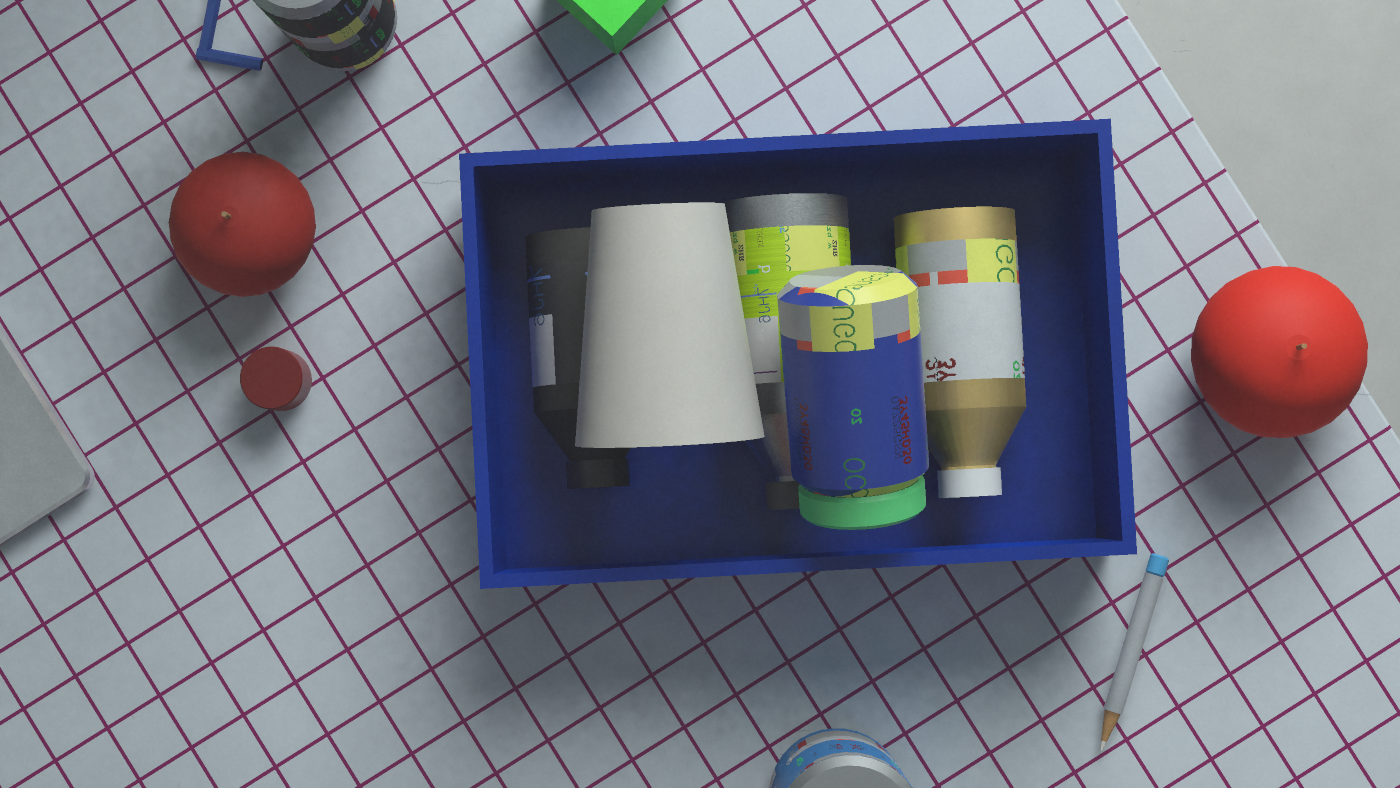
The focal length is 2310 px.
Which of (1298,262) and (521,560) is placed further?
(1298,262)

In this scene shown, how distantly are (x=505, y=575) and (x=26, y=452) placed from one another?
253mm

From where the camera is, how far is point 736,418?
1.01 m

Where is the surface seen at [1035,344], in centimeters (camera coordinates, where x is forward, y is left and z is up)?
(112.9, -16.4, 2.4)

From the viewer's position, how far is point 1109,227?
1.06 meters

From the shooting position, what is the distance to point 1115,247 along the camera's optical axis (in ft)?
3.47

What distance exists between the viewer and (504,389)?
3.707ft

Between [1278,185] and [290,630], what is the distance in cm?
102.3

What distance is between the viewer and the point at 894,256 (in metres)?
1.13

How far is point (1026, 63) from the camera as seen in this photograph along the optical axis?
1.14m

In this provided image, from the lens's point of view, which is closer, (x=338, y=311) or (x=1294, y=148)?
(x=338, y=311)

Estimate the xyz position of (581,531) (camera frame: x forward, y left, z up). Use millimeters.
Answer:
(1127, 58, -67)

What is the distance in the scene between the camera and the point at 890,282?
39.65 inches

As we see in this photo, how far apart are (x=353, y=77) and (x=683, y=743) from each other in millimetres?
365

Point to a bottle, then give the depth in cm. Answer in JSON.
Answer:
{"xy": [967, 338], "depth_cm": 107.2}

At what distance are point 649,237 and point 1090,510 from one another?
27.4cm

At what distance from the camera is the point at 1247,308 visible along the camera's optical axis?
1.07 meters

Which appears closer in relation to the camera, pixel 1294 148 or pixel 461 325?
pixel 461 325

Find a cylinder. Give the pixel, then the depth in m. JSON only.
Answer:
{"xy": [275, 379], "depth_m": 1.107}
